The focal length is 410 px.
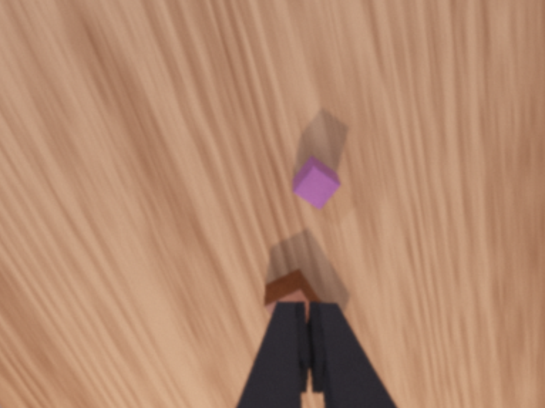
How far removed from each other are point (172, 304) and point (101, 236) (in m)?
0.09

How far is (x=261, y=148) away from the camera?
320 mm

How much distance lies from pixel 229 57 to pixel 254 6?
38mm

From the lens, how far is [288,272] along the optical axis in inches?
14.54

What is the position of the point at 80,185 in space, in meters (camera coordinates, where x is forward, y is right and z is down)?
(0.336, -0.155, -0.015)

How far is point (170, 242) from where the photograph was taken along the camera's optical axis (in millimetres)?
358

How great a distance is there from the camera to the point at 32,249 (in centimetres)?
36.3

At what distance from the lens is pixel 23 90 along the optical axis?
30.5cm

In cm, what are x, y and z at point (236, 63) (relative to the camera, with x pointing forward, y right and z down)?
(29.3, -2.5, -10.1)

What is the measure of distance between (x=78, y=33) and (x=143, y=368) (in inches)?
12.44

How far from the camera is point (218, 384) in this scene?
430 millimetres

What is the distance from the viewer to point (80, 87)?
0.30 meters

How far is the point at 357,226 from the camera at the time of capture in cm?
34.8

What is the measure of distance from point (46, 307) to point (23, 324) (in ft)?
0.11
